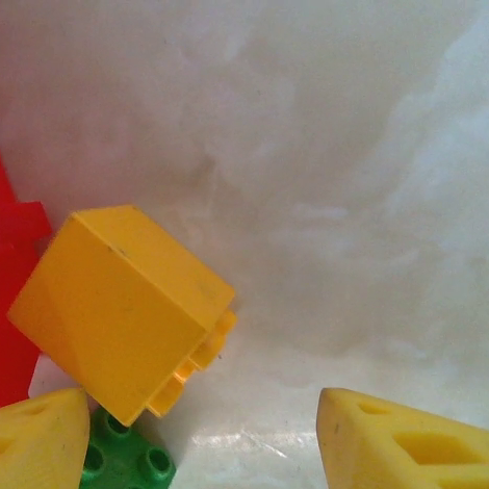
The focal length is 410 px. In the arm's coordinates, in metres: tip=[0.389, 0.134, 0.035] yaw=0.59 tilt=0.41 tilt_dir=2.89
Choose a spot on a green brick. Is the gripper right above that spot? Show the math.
Green brick: pixel (129, 462)
Spot straight below the gripper: (227, 365)
Gap right in the picture ≈ -0.025 m
Gap up in the picture ≈ -0.027 m
Picture right, in the arm's axes = (cos(yaw), sin(yaw)) = (cos(0.59), sin(0.59)) = (0.831, 0.556)
Picture up, in the arm's axes = (-sin(yaw), cos(yaw)) = (-0.556, 0.831)
Move = gap right × picture right + gap up × picture up = -0.025 × (0.831, 0.556) + (-0.027) × (-0.556, 0.831) = (-0.006, -0.036) m
New position = tip + move = (0.389, 0.134) + (-0.006, -0.036) = (0.383, 0.098) m
Length of the move = √((-0.006)² + (-0.036)²) = 0.036 m
Lined up (within 0.02 m)? 0.036 ≥ 0.02, so no
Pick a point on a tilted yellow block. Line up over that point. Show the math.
Tilted yellow block: pixel (123, 313)
Spot straight below the gripper: (227, 365)
Gap right in the picture ≈ -0.015 m
Gap up in the picture ≈ 0.024 m
Picture right, in the arm's axes = (cos(yaw), sin(yaw)) = (cos(0.59), sin(0.59)) = (0.831, 0.556)
Picture up, in the arm's axes = (-sin(yaw), cos(yaw)) = (-0.556, 0.831)
Move = gap right × picture right + gap up × picture up = -0.015 × (0.831, 0.556) + 0.024 × (-0.556, 0.831) = (-0.026, 0.012) m
New position = tip + move = (0.389, 0.134) + (-0.026, 0.012) = (0.363, 0.146) m
Length of the move = √((-0.026)² + 0.012²) = 0.029 m
Lined up already (within 0.02 m)? 0.029 ≥ 0.02, so no
